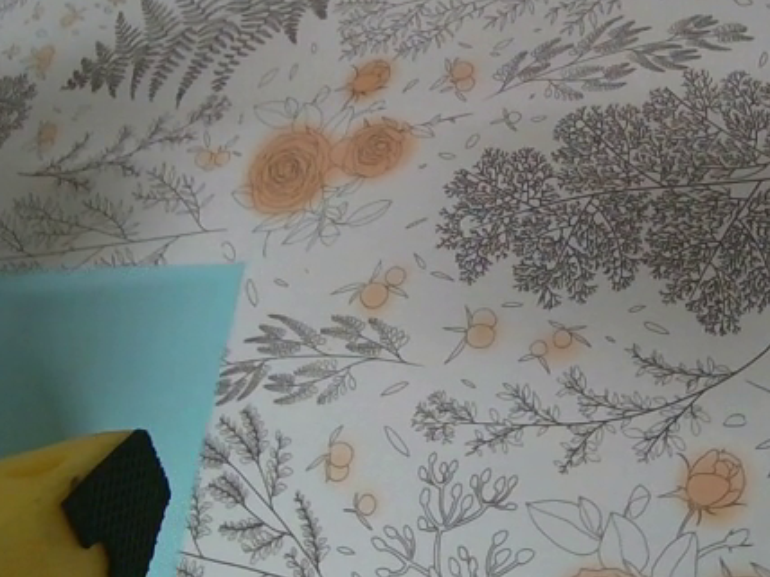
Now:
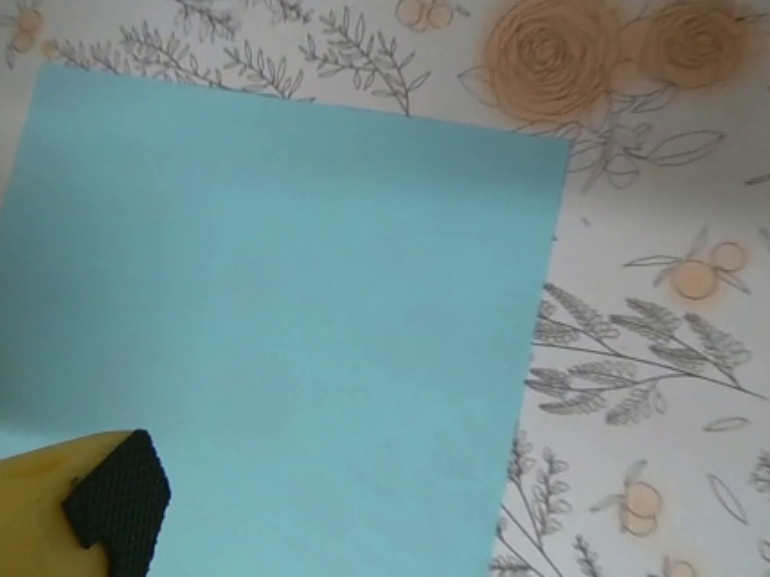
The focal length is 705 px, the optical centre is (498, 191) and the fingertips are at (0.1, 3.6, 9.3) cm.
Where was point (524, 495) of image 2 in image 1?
[261, 468]
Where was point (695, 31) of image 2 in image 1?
[375, 142]
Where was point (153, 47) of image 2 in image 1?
[34, 208]
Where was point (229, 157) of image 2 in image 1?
[77, 271]
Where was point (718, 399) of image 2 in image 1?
[389, 372]
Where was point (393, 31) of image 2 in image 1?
[192, 172]
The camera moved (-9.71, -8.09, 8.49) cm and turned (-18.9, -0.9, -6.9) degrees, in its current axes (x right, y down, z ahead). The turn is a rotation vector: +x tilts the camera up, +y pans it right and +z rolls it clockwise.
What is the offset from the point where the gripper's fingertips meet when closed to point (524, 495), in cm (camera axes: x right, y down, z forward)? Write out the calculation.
In image 1: (261, 468)
Lens distortion: small
Without the rotation = (261, 468) rotated by (18.9, 0.9, 6.9) degrees = (272, 195)
Shift in y = 195 - 495 = -300 px
Pixels from centre = 195 - 191 = 4 px
Depth = (focal length * move down - pixels from centre * move ahead) / shift = (705 * (-8.09) - 4 * 8.49) / (-300) = (-5703.45 - 33.96) / (-300) = -5737.41 / (-300) = 19.1 cm
Right of the camera = (x - centre x) * depth / focal length = (524 - 498) * 19.1 / 705 = 0.7 cm
Down from the camera = (y - centre y) * depth / focal length = (495 - 191) * 19.1 / 705 = 8.2 cm
From the fingertips = (right, down, depth) - fingertips = (0.7, 8.2, 19.1) - (0.1, 3.6, 9.3) = (0.6, 4.6, 9.8) cm
Between the fingers? no
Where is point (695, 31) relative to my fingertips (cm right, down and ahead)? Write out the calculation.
In image 1: (375, 142)
Lens distortion: small
Without the rotation = (375, 142) rotated by (18.9, 0.9, 6.9) degrees = (399, -121)
Shift in x = 399 - 695 = -296 px
Pixels from centre = 399 - 498 = -99 px
Depth = (focal length * move right - pixels from centre * move ahead) / shift = (705 * (-9.71) - (-99) * 8.49) / (-296) = (-6845.55 - (-840.51)) / (-296) = -6005.04 / (-296) = 20.3 cm
Right of the camera = (x - centre x) * depth / focal length = (695 - 498) * 20.3 / 705 = 5.7 cm
Down from the camera = (y - centre y) * depth / focal length = (31 - 191) * 20.3 / 705 = -4.6 cm
From the fingertips = (right, down, depth) - fingertips = (5.7, -4.6, 20.3) - (0.1, 3.6, 9.3) = (5.6, -8.2, 11.0) cm
Between the fingers? no
